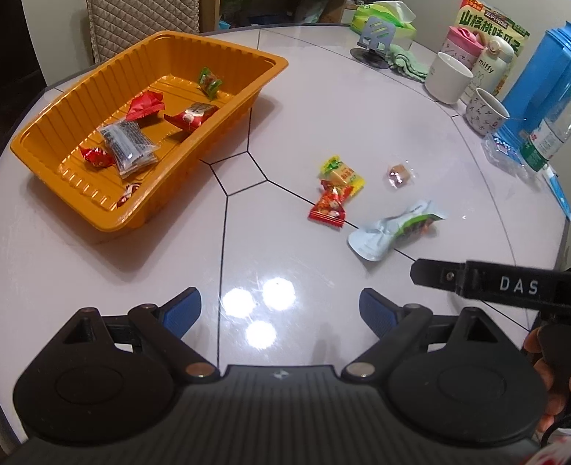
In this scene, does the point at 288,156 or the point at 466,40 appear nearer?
the point at 288,156

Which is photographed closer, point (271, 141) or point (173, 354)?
point (173, 354)

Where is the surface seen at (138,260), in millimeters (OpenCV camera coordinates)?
(-129, 25, 215)

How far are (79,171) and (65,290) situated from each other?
13.7 centimetres

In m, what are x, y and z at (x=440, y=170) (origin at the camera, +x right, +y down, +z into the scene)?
(0.219, -0.087, 0.335)

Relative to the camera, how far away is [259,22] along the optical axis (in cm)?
97.5

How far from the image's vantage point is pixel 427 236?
27.7 centimetres

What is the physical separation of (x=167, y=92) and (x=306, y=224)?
0.27m

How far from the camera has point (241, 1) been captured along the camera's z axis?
0.97 m

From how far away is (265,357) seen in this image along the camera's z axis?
197 mm

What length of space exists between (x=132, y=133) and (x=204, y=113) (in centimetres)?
8.2

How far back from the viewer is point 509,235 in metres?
0.31

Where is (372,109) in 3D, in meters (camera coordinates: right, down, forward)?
(0.133, -0.186, 0.372)

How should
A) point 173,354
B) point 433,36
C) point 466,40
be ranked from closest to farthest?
point 173,354, point 466,40, point 433,36

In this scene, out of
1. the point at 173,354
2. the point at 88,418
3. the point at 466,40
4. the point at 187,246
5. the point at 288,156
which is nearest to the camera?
the point at 88,418

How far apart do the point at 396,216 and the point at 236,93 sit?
253 mm

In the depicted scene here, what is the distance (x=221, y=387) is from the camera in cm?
5.5

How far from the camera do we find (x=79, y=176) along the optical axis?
0.24 m

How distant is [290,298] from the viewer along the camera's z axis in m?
0.22

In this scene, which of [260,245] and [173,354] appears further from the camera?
[260,245]

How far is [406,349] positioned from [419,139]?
1.232 ft

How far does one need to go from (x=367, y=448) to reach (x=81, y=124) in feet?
1.24

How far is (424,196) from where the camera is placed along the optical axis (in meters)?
0.30
